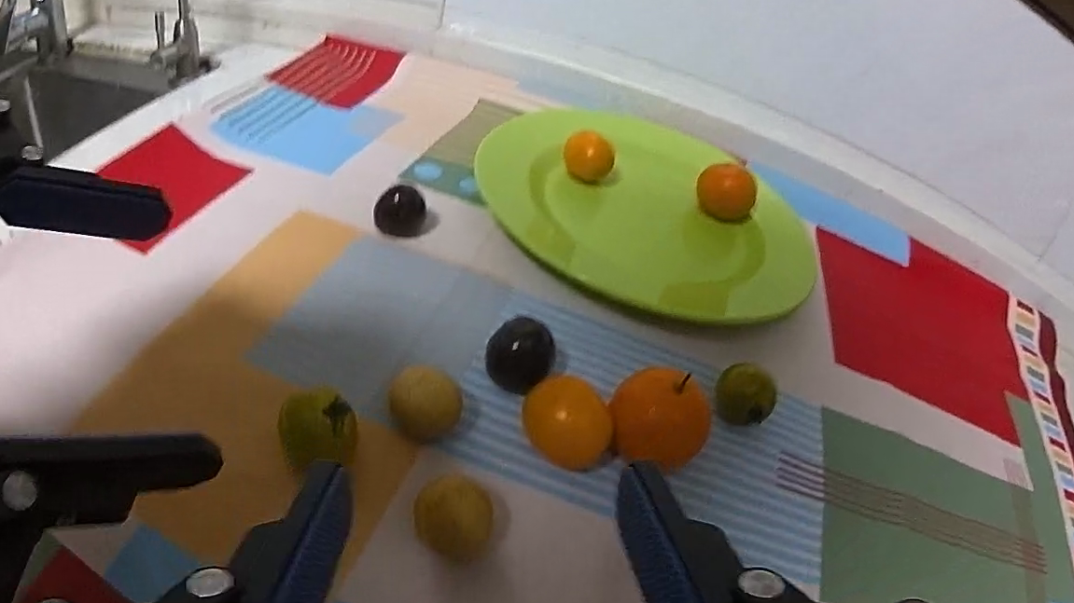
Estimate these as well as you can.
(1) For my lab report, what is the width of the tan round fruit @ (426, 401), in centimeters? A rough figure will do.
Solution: 3
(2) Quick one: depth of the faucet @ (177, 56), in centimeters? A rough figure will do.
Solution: 42
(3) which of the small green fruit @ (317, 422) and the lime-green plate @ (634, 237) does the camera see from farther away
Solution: lime-green plate
